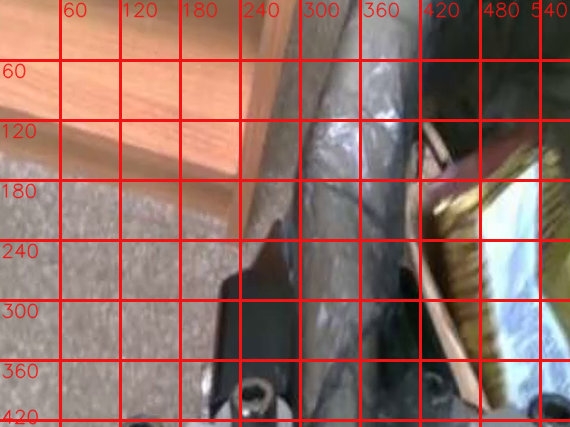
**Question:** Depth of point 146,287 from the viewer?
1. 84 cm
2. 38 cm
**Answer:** 2

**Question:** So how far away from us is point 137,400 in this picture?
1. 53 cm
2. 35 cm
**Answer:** 2

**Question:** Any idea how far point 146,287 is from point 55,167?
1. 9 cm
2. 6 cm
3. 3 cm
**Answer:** 1

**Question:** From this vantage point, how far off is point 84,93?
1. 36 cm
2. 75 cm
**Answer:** 1

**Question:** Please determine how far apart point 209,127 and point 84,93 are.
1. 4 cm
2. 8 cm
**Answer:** 2

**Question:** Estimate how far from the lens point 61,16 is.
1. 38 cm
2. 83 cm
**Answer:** 1

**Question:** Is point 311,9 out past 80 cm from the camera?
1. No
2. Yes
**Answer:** 1

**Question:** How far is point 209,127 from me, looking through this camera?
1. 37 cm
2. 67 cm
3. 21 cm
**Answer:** 1

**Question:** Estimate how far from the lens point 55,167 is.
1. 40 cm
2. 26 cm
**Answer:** 1

